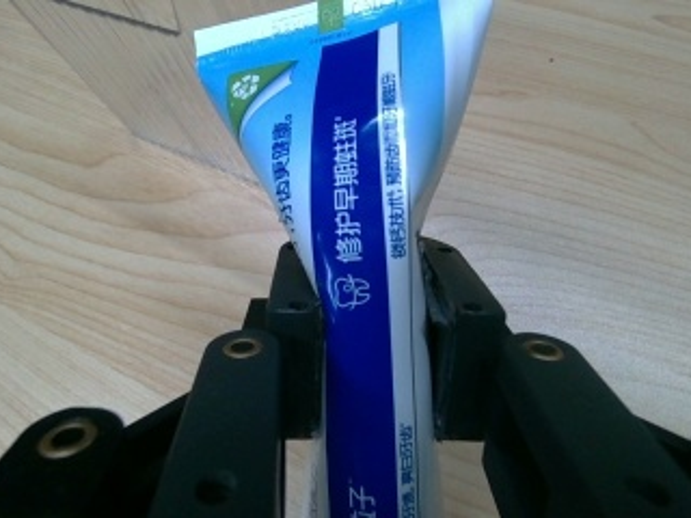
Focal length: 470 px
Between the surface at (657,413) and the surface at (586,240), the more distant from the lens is the surface at (586,240).
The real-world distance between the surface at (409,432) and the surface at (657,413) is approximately 5 inches.
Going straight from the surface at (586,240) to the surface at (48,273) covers 9 inches.
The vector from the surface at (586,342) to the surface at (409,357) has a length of 4 inches.
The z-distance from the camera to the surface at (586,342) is 7 inches.
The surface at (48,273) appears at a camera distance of 8 inches.
